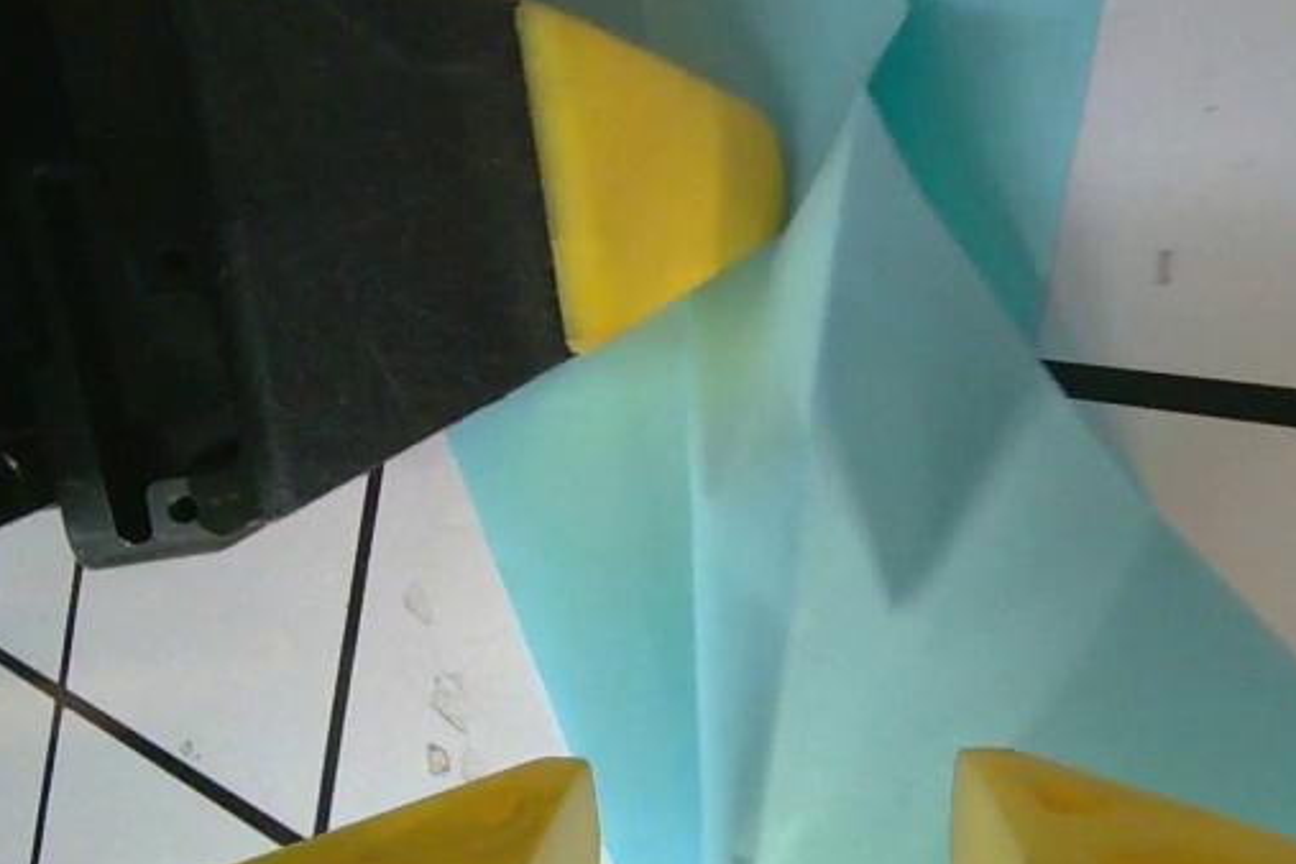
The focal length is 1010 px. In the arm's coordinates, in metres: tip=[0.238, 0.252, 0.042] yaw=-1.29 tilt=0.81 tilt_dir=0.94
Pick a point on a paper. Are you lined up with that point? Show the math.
Paper: at (819, 550)
Where the gripper would land if it went straight down: (916, 755)
Offset right in the picture: about -0.012 m
Offset up in the picture: about 0.024 m
Picture right, in the arm's axes = (cos(yaw), sin(yaw)) = (cos(-1.29), sin(-1.29)) = (0.277, -0.961)
Picture up, in the arm's axes = (-sin(yaw), cos(yaw)) = (0.961, 0.277)
Move = offset right * picture right + offset up * picture up = -0.012 * (0.277, -0.961) + 0.024 * (0.961, 0.277) = (0.020, 0.018) m
Goal = tip + move = (0.238, 0.252) + (0.020, 0.018) = (0.258, 0.270) m
Distance to move = sqrt(0.020^2 + 0.018^2) = 0.027 m
Lined up (within 0.02 m)? 0.027 >= 0.02, so no
